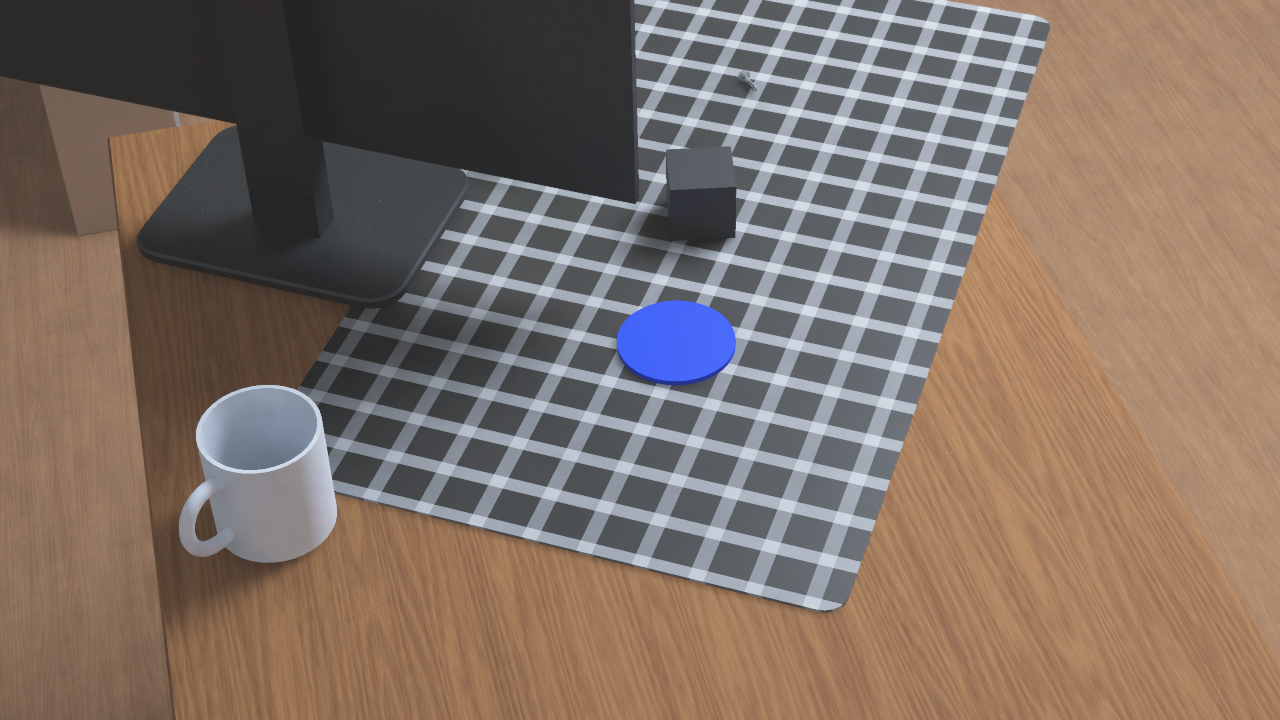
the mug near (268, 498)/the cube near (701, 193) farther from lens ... The cube.
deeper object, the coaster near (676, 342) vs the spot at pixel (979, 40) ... The spot at pixel (979, 40).
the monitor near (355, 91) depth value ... 1.55 meters.
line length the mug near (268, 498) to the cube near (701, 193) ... 0.43 meters.
